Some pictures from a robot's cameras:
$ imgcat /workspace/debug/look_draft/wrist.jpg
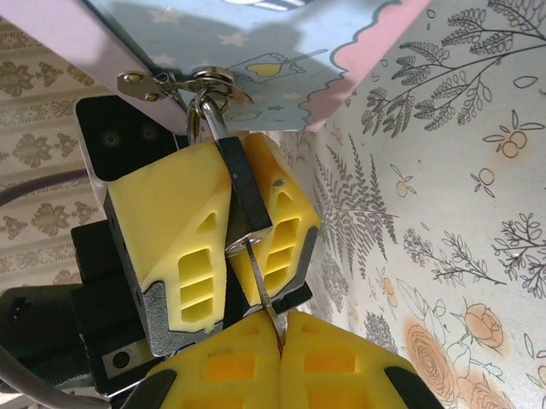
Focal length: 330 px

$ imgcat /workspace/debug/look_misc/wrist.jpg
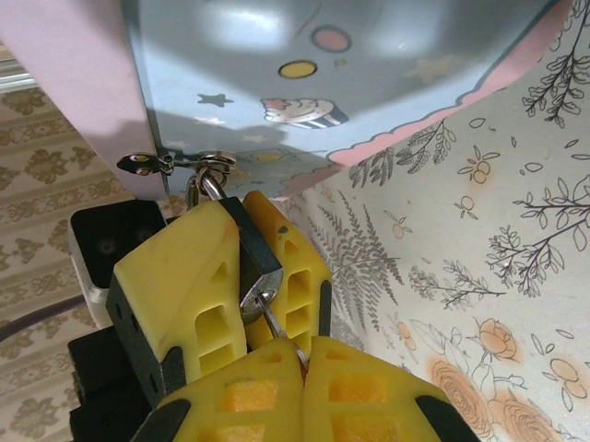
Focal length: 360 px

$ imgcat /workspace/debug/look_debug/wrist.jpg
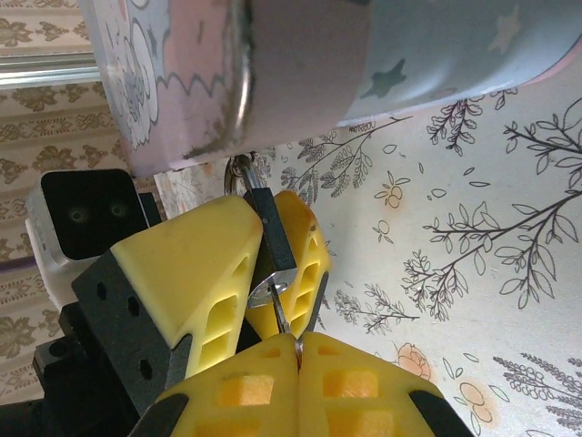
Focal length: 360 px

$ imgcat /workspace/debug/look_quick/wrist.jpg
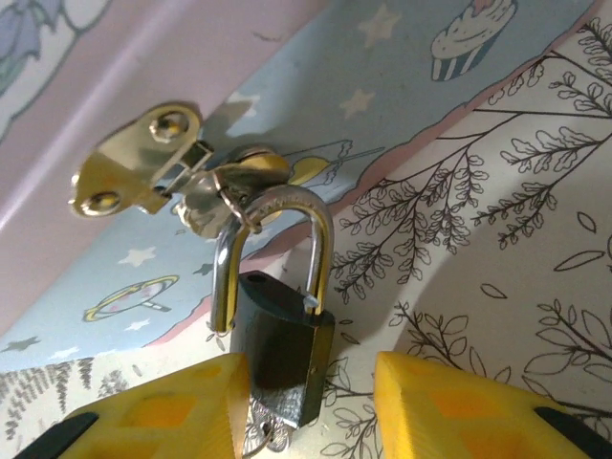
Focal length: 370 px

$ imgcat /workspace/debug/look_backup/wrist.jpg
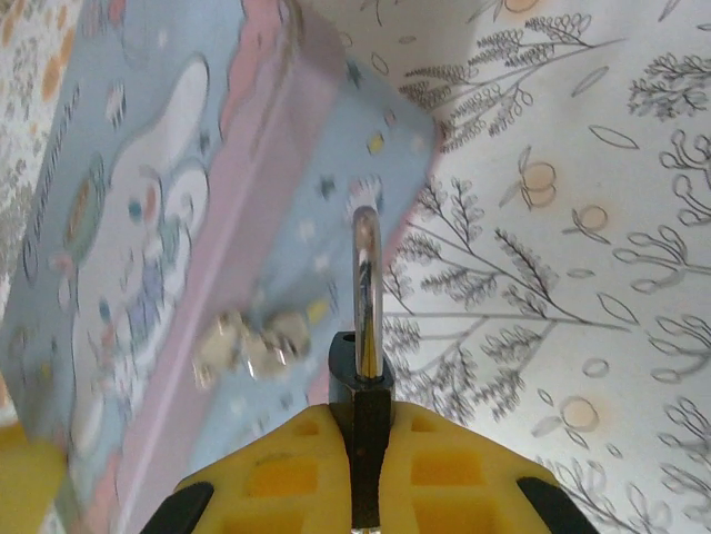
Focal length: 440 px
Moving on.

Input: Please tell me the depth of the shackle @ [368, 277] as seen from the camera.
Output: ~0.081 m
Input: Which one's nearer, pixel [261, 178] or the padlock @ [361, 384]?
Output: the padlock @ [361, 384]
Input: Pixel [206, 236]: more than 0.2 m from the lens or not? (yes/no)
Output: no
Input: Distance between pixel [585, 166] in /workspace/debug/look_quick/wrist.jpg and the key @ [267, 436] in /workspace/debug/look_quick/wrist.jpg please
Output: ~0.107 m
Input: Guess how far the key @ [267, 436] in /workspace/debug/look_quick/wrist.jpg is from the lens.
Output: ~0.108 m
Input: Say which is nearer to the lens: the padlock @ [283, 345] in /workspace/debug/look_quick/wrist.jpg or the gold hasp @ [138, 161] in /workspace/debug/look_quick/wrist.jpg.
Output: the gold hasp
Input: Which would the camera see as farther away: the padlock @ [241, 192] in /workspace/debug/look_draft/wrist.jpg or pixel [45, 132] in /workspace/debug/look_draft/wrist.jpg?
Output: pixel [45, 132] in /workspace/debug/look_draft/wrist.jpg
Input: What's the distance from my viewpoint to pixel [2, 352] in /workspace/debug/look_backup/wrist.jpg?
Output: ~0.189 m
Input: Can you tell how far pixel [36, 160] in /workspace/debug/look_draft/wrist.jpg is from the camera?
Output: ~0.657 m
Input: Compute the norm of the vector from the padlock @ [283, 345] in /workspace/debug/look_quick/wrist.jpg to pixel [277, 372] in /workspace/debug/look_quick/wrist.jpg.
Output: ~0.008 m
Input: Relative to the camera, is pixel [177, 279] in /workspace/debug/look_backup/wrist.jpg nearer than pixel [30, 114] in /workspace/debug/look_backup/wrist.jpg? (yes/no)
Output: yes
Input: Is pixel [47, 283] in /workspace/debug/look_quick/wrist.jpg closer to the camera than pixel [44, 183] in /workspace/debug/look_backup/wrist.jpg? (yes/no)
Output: yes
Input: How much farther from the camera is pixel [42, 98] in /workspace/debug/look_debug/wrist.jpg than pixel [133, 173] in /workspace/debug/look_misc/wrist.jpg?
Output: 0.562 m
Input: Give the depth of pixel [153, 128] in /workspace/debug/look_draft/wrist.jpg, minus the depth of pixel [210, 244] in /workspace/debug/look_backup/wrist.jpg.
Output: 0.061 m
